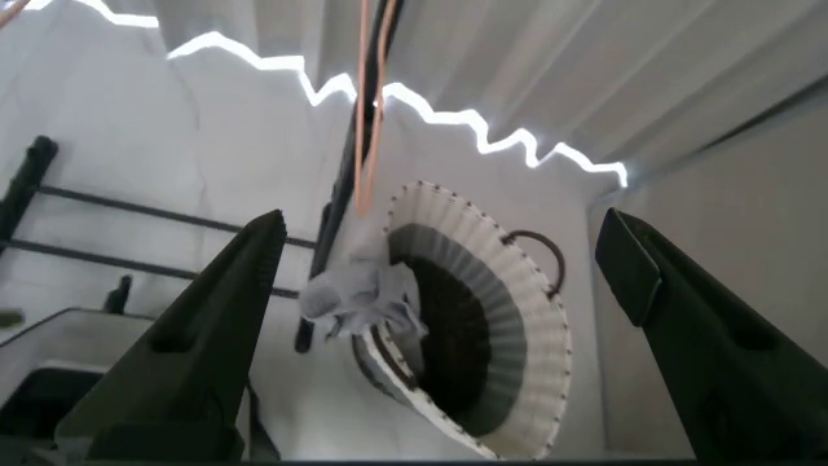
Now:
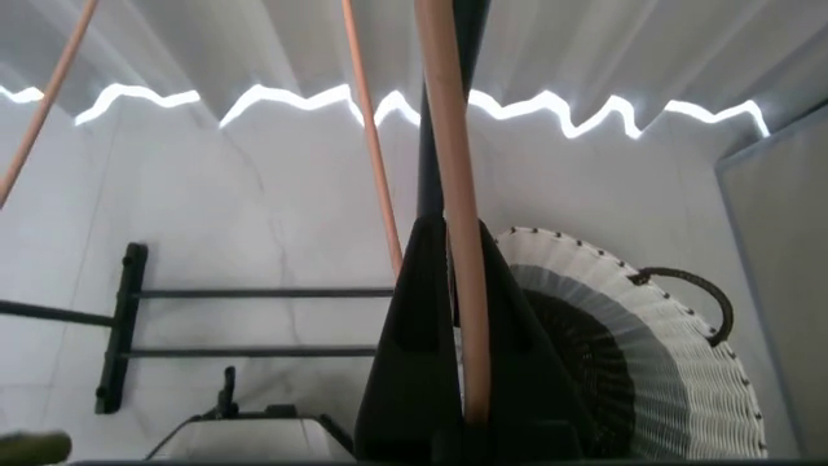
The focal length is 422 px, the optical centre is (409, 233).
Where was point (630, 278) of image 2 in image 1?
[501, 240]
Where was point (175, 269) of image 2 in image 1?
[85, 174]
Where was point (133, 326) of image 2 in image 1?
[21, 217]
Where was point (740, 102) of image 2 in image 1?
[612, 162]
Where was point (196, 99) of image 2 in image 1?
[152, 25]
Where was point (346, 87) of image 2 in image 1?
[301, 58]
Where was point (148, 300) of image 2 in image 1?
[45, 196]
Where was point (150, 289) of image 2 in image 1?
[52, 186]
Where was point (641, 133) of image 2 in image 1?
[537, 165]
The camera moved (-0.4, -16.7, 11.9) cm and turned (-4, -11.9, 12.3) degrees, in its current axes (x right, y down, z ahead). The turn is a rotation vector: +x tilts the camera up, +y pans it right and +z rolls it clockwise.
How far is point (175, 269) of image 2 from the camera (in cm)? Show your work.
Same point in image 1: (85, 174)
Lens distortion: small
With the camera's turn undone = (85, 174) rotated by (4, 11.9, -12.3) degrees = (198, 207)
Shift in y = 207 - 269 = -62 px
Pixels from centre = 207 - 233 = -26 px
Depth = (focal length * move down - pixels from centre * move ahead) / shift = (422 * (-16.7) - (-26) * 11.9) / (-62) = (-7047.4 - (-309.4)) / (-62) = -6738 / (-62) = 108.7 cm
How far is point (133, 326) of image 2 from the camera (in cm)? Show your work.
Same point in image 1: (21, 217)
Lens distortion: small
With the camera's turn undone = (21, 217) rotated by (4, 11.9, -12.3) degrees = (160, 255)
Shift in y = 255 - 326 = -71 px
Pixels from centre = 255 - 233 = 22 px
Depth = (focal length * move down - pixels from centre * move ahead) / shift = (422 * (-16.7) - 22 * 11.9) / (-71) = (-7047.4 - 261.8) / (-71) = -7309.2 / (-71) = 102.9 cm
